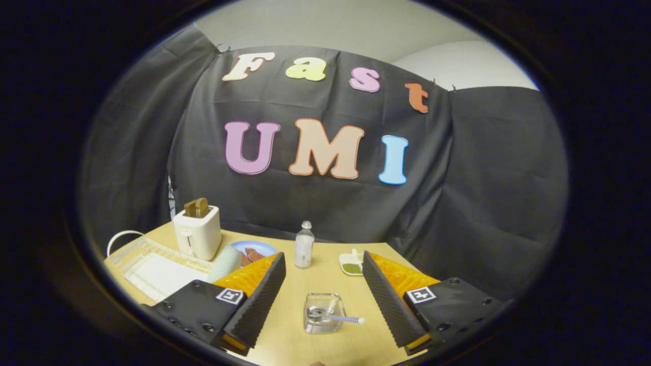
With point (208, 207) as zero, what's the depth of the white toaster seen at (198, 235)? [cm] -17.1
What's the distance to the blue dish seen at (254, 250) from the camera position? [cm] 57.6
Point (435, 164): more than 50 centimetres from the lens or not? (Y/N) Y
